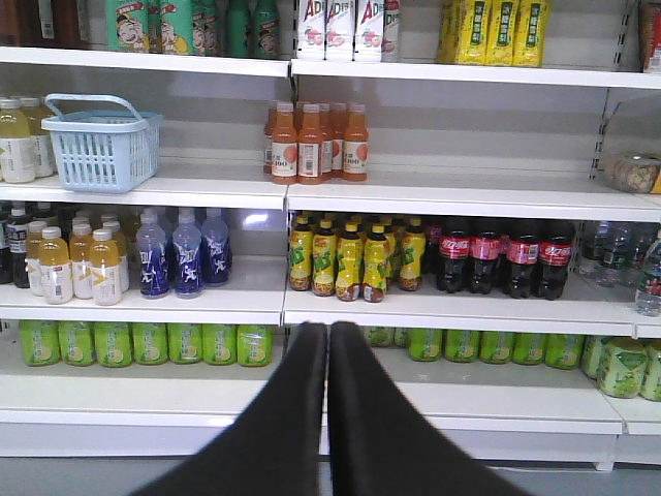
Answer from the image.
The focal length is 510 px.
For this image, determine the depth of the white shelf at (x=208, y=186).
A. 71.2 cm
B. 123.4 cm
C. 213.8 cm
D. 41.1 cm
B. 123.4 cm

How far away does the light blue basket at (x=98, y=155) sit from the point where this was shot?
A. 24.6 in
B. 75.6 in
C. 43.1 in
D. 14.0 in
C. 43.1 in

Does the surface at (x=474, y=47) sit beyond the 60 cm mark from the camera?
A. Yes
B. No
A. Yes

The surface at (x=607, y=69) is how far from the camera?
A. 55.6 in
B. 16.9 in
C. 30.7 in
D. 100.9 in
A. 55.6 in

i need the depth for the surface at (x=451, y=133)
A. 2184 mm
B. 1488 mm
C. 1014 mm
B. 1488 mm

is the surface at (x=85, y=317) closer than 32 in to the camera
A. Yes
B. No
B. No

